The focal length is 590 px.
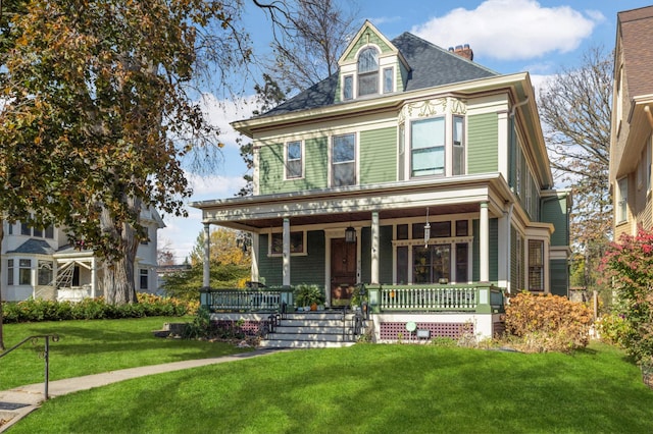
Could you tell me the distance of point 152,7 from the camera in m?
11.9

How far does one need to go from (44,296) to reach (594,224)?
30.1 m

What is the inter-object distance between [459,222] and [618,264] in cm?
623

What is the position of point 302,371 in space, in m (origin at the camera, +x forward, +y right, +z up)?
(9.79, -0.40, -2.56)

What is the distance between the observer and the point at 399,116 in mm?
17172

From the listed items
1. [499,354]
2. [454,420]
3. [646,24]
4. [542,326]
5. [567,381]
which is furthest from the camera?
[646,24]

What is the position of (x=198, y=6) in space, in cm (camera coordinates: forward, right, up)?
(1250, -271, 446)

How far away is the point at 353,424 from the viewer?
7.30 metres

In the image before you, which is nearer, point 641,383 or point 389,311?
point 641,383

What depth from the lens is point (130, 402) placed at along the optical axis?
837 cm

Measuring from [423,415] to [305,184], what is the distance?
11.9m

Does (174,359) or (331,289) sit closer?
(174,359)

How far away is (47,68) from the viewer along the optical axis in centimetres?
993

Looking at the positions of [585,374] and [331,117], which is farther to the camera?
[331,117]

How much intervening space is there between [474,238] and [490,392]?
8454mm

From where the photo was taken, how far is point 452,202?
14.2 m

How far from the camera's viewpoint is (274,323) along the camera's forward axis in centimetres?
1541

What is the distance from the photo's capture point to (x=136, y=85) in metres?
11.8

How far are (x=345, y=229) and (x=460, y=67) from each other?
5.86 meters

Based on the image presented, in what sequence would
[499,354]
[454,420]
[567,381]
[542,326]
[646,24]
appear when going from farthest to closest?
1. [646,24]
2. [542,326]
3. [499,354]
4. [567,381]
5. [454,420]

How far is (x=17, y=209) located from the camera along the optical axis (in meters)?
10.4

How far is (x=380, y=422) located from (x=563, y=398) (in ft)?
9.20

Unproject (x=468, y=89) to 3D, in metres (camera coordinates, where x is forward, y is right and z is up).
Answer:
(16.11, 3.88, 3.49)
